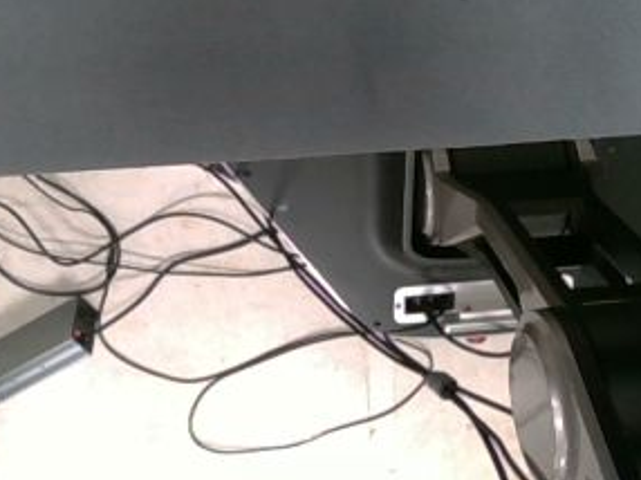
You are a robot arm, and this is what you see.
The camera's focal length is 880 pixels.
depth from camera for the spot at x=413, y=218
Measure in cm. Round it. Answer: 94
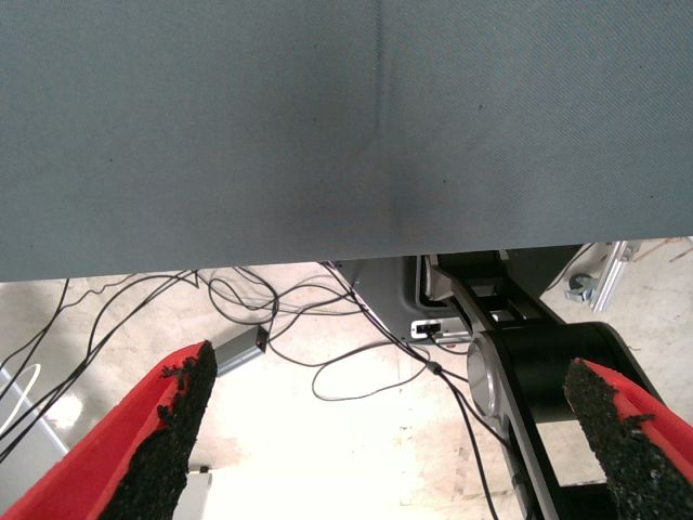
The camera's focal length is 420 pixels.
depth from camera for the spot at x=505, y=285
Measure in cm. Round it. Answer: 79
